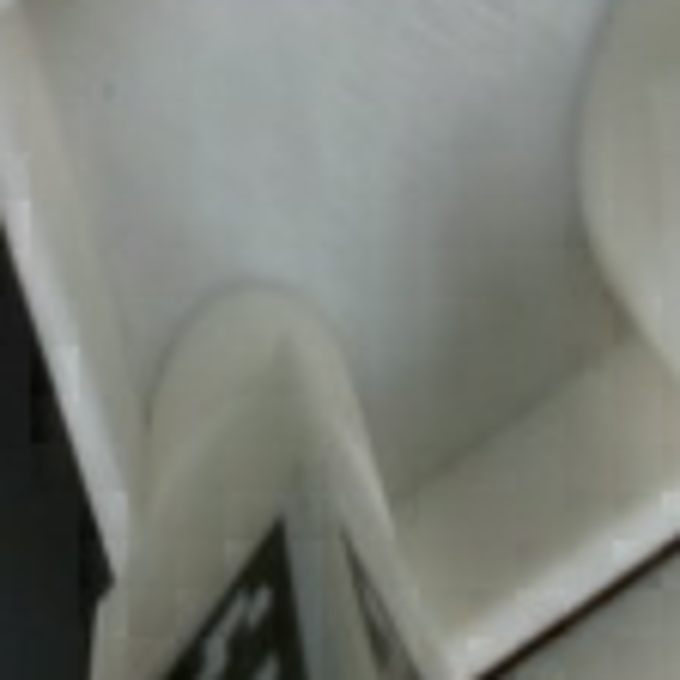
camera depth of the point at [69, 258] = 4.5 inches
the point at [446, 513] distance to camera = 5.6 inches
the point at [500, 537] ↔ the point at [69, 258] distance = 2.4 inches
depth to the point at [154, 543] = 4.3 inches
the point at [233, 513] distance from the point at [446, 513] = 1.9 inches
